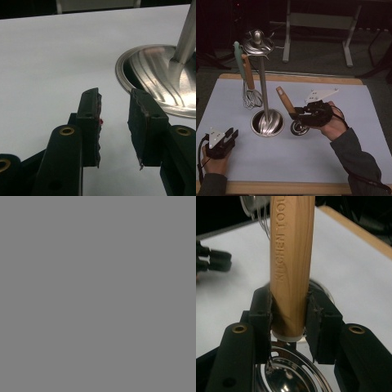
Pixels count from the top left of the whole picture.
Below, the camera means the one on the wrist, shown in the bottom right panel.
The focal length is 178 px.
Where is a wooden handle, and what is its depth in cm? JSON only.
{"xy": [291, 265], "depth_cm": 9.0}
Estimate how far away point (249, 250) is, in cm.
43.3
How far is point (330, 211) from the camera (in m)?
0.55
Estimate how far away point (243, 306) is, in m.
0.34
